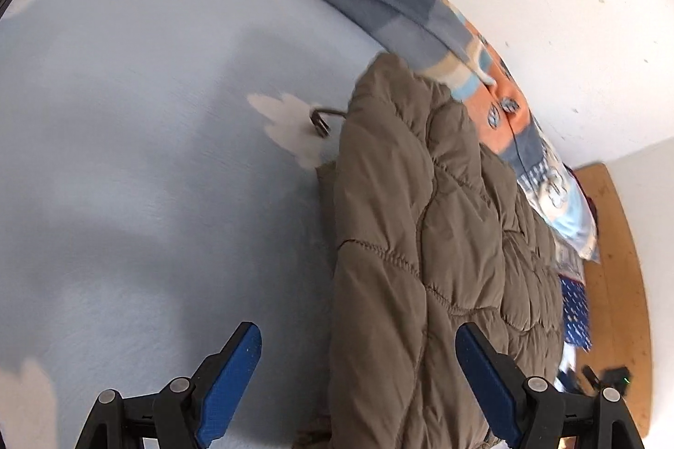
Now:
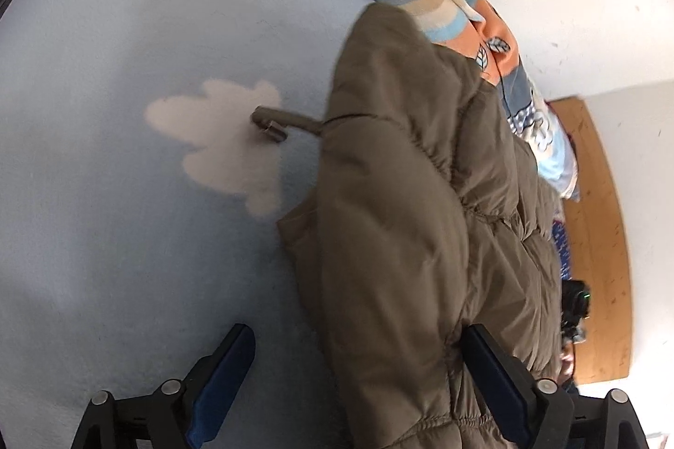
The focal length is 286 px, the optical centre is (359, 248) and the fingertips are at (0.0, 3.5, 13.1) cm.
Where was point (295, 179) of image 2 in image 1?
[329, 158]
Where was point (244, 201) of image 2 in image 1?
[296, 157]
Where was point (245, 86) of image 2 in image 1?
[305, 102]
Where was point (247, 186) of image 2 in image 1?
[299, 151]
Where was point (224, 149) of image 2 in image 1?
[288, 128]
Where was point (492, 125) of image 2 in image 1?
[457, 120]
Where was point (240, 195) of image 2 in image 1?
[294, 153]
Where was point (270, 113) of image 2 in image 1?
[318, 113]
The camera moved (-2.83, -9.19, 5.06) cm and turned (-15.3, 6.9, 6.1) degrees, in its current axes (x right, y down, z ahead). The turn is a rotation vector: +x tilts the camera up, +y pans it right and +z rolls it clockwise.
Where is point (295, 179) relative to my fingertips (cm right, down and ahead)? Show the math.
Same point in image 1: (329, 158)
Lens distortion: small
Corrected for the turn = (329, 158) rotated by (15.3, -6.9, -6.1) degrees = (271, 67)
Shift in y = 67 − 179 = -112 px
Pixels from centre = 67 − 248 = -181 px
Depth = (focal length × move down − pixels from centre × move ahead) ÷ shift = (286 × (-9.19) − (-181) × 5.06) ÷ (-112) = (-2628.34 − (-915.86)) ÷ (-112) = -1712.48 ÷ (-112) = 15.3 cm
Right of the camera ≈ -3.6 cm
Down from the camera ≈ -3.8 cm
Offset = (right, down, depth) − fingertips = (-3.6, -3.8, 15.3) − (0.0, 3.5, 13.1) = (-3.6, -7.3, 2.2) cm
Would the fingertips close on that exact spot? no
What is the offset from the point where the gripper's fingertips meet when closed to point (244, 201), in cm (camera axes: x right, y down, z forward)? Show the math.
Same point in image 1: (296, 157)
Lens distortion: small
Corrected for the turn = (296, 157) rotated by (15.3, -6.9, -6.1) degrees = (232, 68)
Shift in y = 68 − 201 = -133 px
Pixels from centre = 68 − 248 = -180 px
Depth = (focal length × move down − pixels from centre × move ahead) ÷ shift = (286 × (-9.19) − (-180) × 5.06) ÷ (-133) = (-2628.34 − (-910.8)) ÷ (-133) = -1717.54 ÷ (-133) = 12.9 cm
Right of the camera ≈ -5.5 cm
Down from the camera ≈ -2.3 cm
Offset = (right, down, depth) − fingertips = (-5.5, -2.3, 12.9) − (0.0, 3.5, 13.1) = (-5.5, -5.8, -0.2) cm
Would the fingertips close on that exact spot? no
